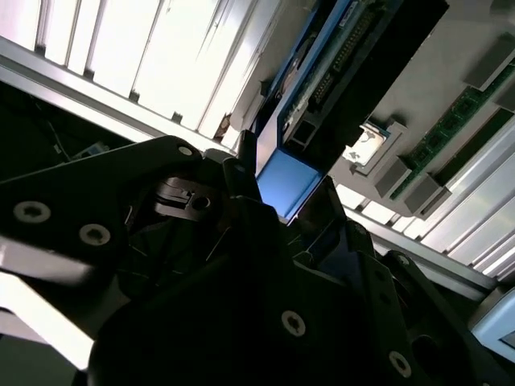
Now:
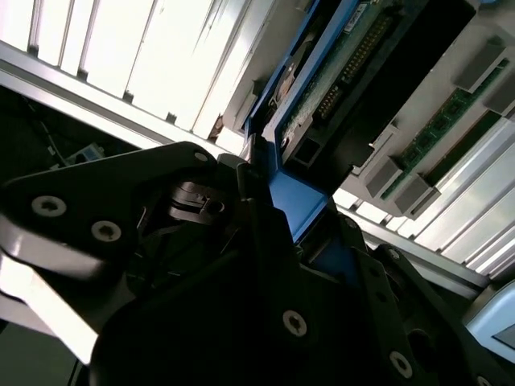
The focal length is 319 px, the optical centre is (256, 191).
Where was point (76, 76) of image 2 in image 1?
[82, 76]
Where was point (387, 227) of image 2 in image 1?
[393, 228]
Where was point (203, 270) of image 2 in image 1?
on the gripper
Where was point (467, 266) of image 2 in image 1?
[474, 268]
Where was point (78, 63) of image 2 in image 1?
[85, 63]
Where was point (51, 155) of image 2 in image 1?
[57, 154]
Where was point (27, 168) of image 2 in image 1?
[33, 166]
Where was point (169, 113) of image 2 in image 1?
[175, 113]
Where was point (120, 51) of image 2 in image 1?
[126, 50]
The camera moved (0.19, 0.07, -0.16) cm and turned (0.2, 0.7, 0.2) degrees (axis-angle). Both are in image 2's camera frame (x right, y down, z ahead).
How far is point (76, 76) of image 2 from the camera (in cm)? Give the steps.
Match in image 1: (82, 76)
Lens distortion: small
With the camera's turn undone = (82, 76) rotated by (-0.2, -0.7, -0.2) degrees = (77, 77)
Parallax in x = 77 − 76 = 1 px, too small to triangulate
Depth by eye ≈ 26.5 cm
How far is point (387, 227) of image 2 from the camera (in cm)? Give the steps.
Match in image 1: (393, 228)
Lens distortion: small
With the camera's turn undone = (393, 228) rotated by (-0.2, -0.7, -0.2) degrees = (389, 228)
Parallax in x = 389 − 387 = 2 px, too small to triangulate
Depth by eye ≈ 33.9 cm
